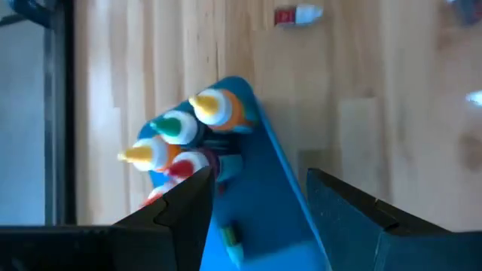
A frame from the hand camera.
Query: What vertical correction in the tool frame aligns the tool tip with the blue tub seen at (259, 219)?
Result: 11.5 centimeters down
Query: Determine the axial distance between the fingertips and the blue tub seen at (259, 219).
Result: 11.8 centimeters
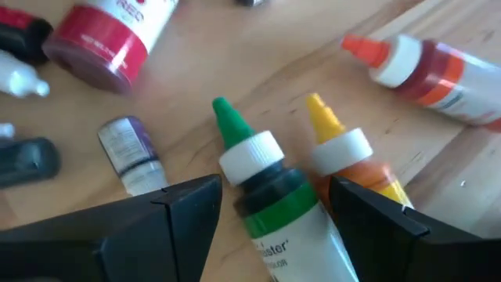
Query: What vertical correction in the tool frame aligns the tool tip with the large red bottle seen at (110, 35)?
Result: 6.0 centimeters up
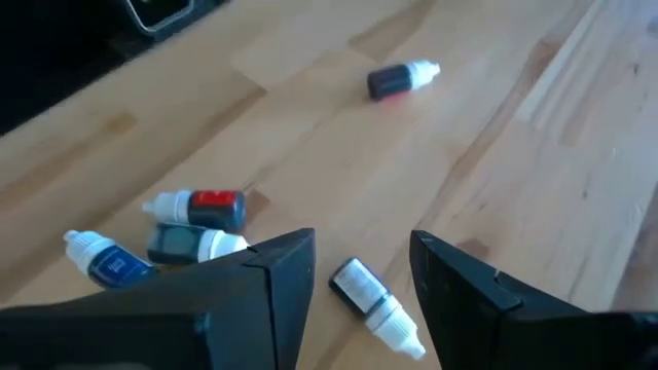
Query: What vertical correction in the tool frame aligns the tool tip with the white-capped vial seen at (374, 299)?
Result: 3.9 centimeters down
